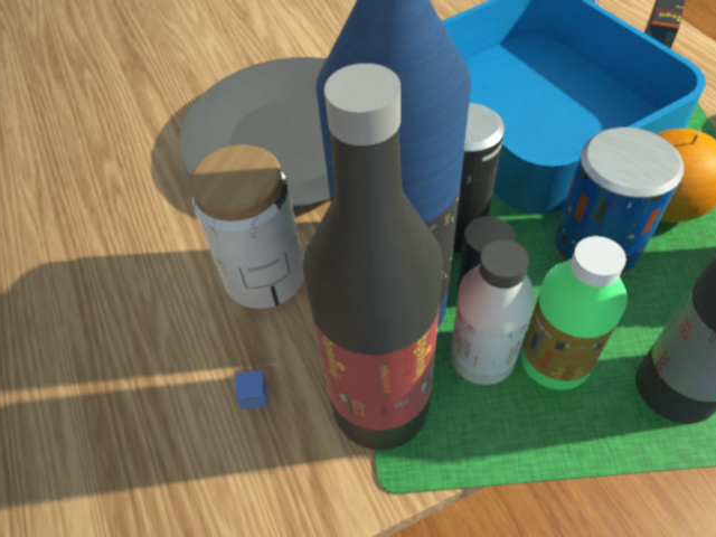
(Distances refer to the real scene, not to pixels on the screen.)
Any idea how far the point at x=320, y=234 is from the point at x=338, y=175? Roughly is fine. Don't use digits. forty-eight millimetres
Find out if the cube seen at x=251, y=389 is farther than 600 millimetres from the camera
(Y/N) N
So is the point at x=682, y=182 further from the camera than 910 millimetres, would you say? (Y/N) N
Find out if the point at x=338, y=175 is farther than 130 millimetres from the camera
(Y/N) Y
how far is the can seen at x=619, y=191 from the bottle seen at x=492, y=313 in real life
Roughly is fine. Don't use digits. one hundred forty-one millimetres
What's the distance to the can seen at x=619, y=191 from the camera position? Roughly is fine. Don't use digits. four hundred sixty-two millimetres
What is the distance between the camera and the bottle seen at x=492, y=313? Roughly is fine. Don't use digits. four hundred sixteen millimetres
